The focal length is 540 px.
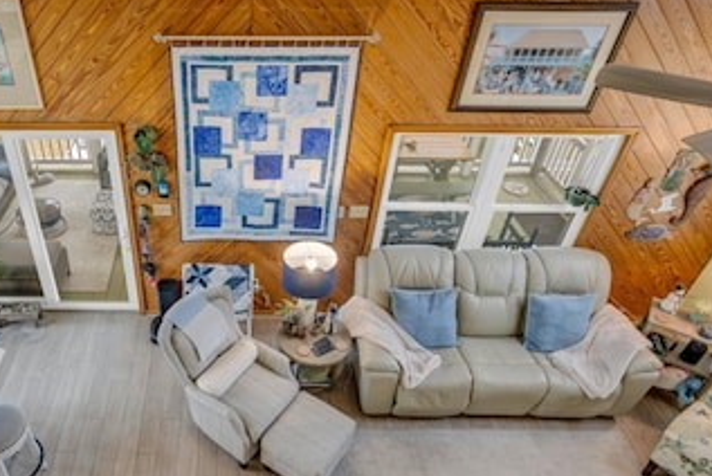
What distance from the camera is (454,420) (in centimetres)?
468

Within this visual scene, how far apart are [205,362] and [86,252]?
9.32 feet

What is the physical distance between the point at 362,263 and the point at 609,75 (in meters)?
2.55

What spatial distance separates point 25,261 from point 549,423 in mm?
5202

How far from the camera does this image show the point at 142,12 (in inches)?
144

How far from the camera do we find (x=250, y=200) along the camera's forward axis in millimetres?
4605

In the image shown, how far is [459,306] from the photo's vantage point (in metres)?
4.80

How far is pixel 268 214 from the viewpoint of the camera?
471 cm

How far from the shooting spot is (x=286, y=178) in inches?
180

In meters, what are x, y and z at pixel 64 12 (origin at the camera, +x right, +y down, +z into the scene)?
(-2.10, -1.63, 3.52)

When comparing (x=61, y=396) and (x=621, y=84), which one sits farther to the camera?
(x=61, y=396)

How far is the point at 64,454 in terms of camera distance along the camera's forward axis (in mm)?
3644

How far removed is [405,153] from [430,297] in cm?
121

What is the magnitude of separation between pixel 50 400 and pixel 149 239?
1.64 meters

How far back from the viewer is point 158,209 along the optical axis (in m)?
4.52

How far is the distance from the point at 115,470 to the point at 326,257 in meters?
2.32

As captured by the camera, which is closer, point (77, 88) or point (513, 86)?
point (77, 88)

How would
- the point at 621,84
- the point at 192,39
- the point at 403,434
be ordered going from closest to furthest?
the point at 621,84 < the point at 192,39 < the point at 403,434

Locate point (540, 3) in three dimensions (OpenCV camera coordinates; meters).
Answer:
(1.15, -1.60, 4.20)

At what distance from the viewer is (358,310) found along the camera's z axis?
457 cm

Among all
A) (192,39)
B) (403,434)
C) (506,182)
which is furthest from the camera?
(506,182)

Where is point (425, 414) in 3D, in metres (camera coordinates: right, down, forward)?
(0.47, 1.42, 4.56)

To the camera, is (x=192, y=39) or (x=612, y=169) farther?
(x=612, y=169)
